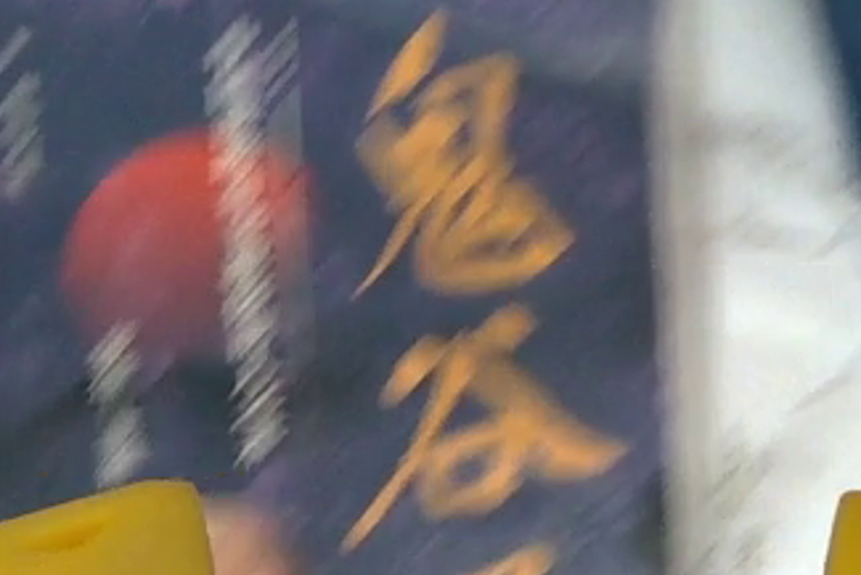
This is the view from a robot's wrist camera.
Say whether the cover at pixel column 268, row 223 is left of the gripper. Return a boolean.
True

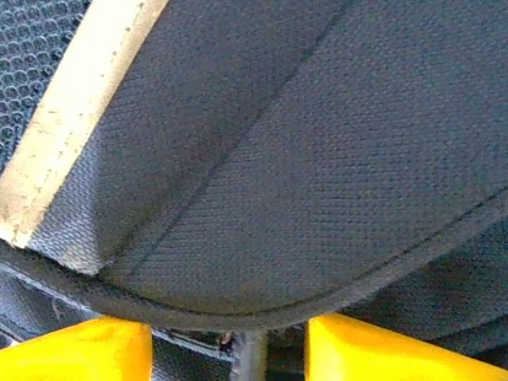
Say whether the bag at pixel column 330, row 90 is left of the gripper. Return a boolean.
False

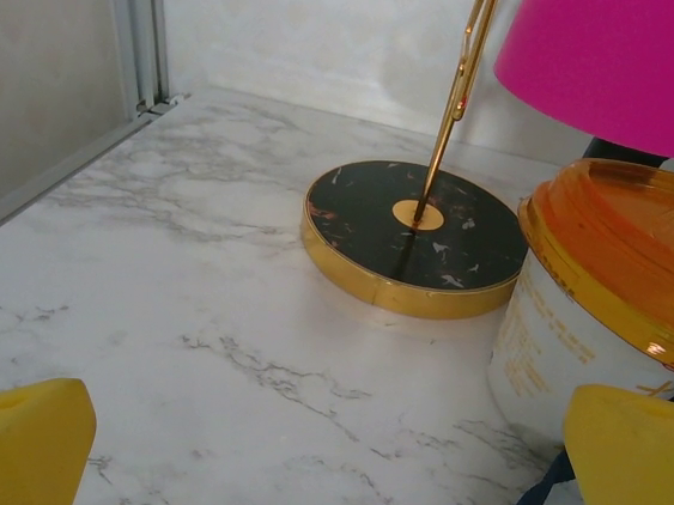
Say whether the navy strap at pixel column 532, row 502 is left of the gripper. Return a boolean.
False

